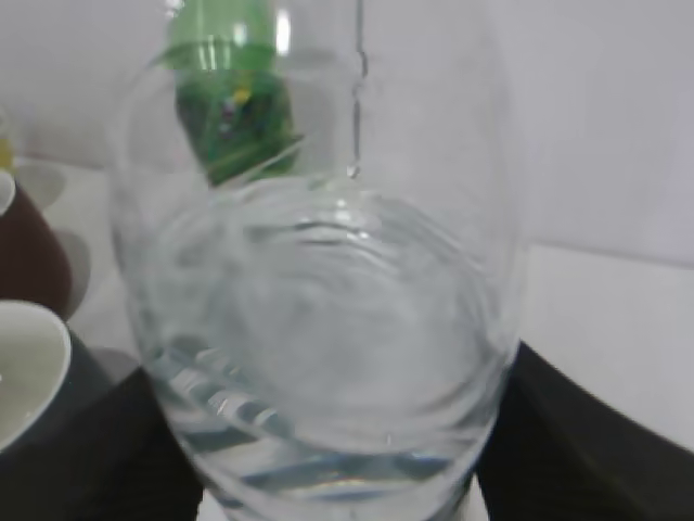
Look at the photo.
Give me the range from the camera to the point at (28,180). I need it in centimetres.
47.3

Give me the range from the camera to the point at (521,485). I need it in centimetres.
8.3

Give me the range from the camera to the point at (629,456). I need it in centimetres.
6.7

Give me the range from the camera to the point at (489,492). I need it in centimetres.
10.0

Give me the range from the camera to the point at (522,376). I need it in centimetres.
8.9

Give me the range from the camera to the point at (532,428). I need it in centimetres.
7.8

